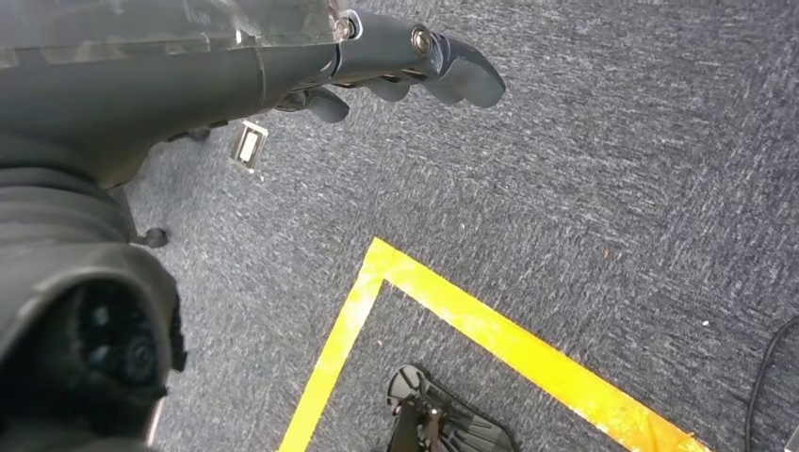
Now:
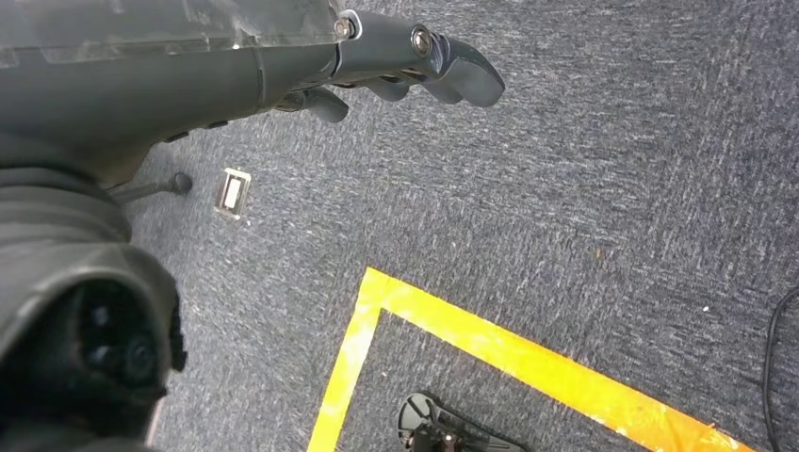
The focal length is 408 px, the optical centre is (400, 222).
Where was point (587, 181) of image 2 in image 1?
[606, 179]
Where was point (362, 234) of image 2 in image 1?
[372, 203]
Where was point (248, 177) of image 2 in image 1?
[265, 132]
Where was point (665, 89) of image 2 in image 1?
[703, 94]
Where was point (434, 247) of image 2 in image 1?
[443, 226]
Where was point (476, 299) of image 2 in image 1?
[478, 283]
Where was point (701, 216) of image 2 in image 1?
[718, 230]
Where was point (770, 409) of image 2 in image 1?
[751, 427]
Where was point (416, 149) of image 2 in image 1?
[437, 124]
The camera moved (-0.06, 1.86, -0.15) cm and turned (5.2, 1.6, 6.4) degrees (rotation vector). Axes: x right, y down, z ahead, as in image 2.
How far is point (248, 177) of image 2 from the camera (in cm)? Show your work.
Match in image 1: (265, 132)
Lens distortion: small
With the camera's turn undone = (265, 132) rotated by (-5.2, -1.6, -6.4) degrees = (247, 185)
Parallax in y = 185 - 177 = 8 px, too small to triangulate
Depth ≈ 96.1 cm
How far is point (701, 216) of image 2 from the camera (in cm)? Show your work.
Match in image 1: (718, 230)
Lens distortion: small
With the camera's turn undone = (718, 230) rotated by (-5.2, -1.6, -6.4) degrees = (702, 232)
Parallax in y = 232 - 216 = 16 px
Pixels from centre = 232 - 222 = 10 px
Depth = (focal length * move down - pixels from centre * move ahead) / parallax = (408 * 1.86 - 10 * (-0.15)) / 16 = (758.88 - (-1.5)) / 16 = 760.38 / 16 = 47.5 cm
